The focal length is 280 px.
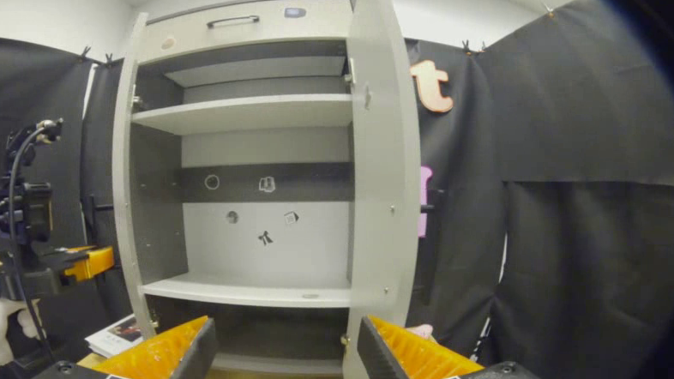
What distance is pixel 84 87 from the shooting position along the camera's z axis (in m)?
0.717

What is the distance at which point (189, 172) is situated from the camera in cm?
77.6

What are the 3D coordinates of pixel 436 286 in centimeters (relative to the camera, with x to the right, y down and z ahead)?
(45.3, 46.4, 108.9)

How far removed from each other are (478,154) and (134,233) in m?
1.273

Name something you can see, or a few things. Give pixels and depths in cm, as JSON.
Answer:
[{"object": "shoe cabinet", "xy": [249, 159], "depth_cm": 80.1}]

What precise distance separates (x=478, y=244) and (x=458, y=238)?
0.121 m

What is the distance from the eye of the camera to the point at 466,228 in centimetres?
109.5

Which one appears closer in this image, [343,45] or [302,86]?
[343,45]

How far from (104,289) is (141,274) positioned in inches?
25.01

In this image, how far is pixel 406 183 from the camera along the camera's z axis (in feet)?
0.819

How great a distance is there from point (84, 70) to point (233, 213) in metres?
1.023

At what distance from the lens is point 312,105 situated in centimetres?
52.7

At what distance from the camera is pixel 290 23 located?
0.491 meters

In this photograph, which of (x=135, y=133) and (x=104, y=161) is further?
(x=104, y=161)

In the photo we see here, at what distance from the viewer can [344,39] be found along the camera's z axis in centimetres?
50.4

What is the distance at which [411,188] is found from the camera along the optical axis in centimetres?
25.0

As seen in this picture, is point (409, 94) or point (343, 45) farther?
point (343, 45)

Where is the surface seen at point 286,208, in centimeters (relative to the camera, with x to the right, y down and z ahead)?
(-15.3, 6.6, 82.9)
